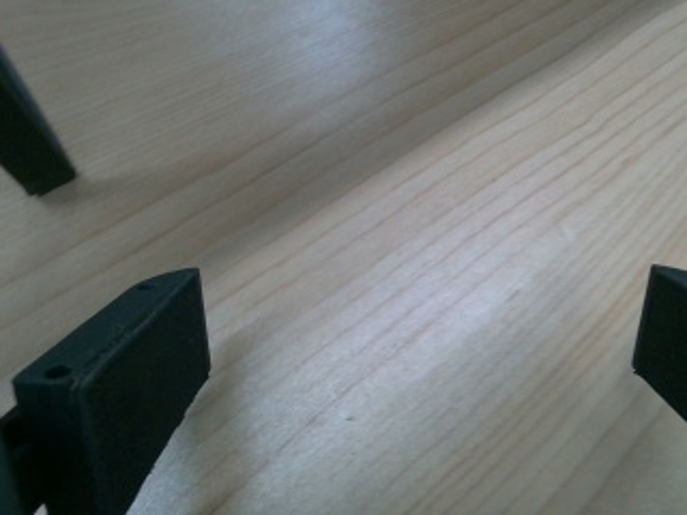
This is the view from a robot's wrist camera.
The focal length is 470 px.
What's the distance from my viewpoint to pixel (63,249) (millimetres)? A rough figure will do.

Around 151 mm.

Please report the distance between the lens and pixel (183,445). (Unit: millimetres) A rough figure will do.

Around 119 mm.

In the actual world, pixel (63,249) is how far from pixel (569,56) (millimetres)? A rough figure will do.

Around 214 mm.

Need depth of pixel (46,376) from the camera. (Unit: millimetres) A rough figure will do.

Around 64 mm.

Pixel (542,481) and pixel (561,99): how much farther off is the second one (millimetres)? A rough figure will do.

Around 73 mm.

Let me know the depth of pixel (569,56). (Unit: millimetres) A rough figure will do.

Around 201 mm.

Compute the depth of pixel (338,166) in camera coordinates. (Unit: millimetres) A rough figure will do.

Around 168 mm.

